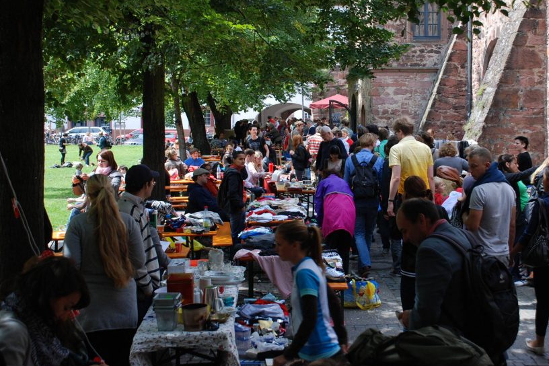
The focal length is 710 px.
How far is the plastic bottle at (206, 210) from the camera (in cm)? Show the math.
Endpoints: (206, 205), (210, 227)
Actual size ≈ 28.3 cm
Size in pixels = √((210 - 206)² + (227 - 205)²) = 22 px
Depth = focal length · actual size / size in pixels = 710 · 28.3 / 22 = 913.3 cm
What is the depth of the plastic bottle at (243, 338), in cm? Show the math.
Endpoints: (238, 322), (240, 355)
Actual size ≈ 26.3 cm
Size in pixels = √((240 - 238)² + (355 - 322)²) = 33 px
Depth = focal length · actual size / size in pixels = 710 · 26.3 / 33 = 565.8 cm
